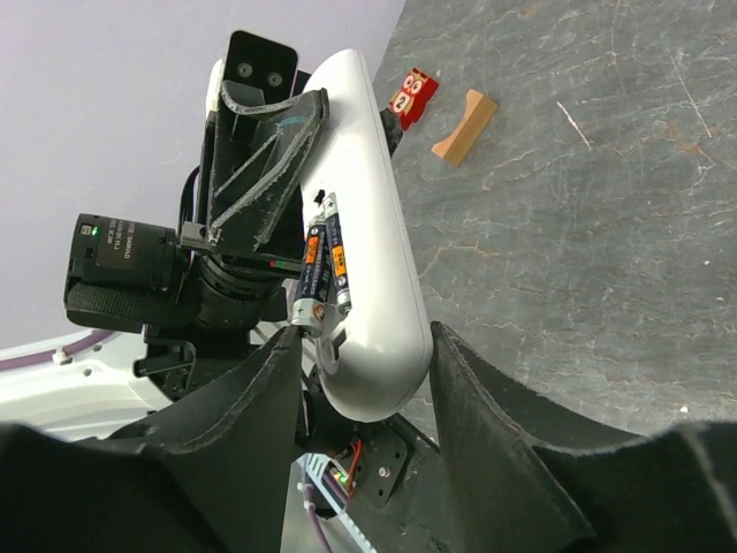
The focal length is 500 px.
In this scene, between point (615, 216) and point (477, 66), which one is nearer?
point (615, 216)

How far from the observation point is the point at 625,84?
1.337 feet

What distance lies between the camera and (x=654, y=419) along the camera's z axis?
32.2 centimetres

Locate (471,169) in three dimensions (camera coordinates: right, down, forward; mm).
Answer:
(108, -111, 520)

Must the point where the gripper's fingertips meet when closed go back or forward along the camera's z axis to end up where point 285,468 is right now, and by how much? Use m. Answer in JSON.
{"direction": "back", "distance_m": 0.036}

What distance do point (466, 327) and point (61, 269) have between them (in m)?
0.512

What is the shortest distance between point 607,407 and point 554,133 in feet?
0.802

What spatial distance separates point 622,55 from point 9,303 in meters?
0.719

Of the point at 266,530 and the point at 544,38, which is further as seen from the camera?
the point at 544,38

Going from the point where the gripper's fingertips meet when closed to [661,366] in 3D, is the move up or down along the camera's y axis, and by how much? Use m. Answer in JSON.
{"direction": "down", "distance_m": 0.042}

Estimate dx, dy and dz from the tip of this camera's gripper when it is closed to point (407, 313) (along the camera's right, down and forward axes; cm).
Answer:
(1.1, -0.8, -1.6)

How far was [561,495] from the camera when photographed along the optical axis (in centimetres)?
5.0

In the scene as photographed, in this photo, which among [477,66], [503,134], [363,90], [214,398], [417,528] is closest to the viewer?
[214,398]

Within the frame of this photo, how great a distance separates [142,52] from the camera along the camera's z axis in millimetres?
610

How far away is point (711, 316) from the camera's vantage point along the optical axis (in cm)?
31.3

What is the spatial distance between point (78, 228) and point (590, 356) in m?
0.351

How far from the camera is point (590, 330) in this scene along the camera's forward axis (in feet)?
1.221

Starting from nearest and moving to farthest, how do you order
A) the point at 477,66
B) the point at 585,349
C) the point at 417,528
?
1. the point at 585,349
2. the point at 417,528
3. the point at 477,66

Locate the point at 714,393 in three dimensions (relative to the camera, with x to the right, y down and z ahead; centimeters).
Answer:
(21.1, 7.1, 30.0)

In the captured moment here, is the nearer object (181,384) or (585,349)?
(181,384)

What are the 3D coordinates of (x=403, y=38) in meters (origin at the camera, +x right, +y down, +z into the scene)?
(0.050, -0.336, 0.700)

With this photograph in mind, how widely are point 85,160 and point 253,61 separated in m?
0.431

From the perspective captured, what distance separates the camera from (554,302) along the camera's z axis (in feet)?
1.316

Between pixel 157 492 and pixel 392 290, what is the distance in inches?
3.64

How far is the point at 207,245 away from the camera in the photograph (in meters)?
0.215

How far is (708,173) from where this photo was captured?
13.33 inches

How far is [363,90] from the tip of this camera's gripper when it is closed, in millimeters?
93
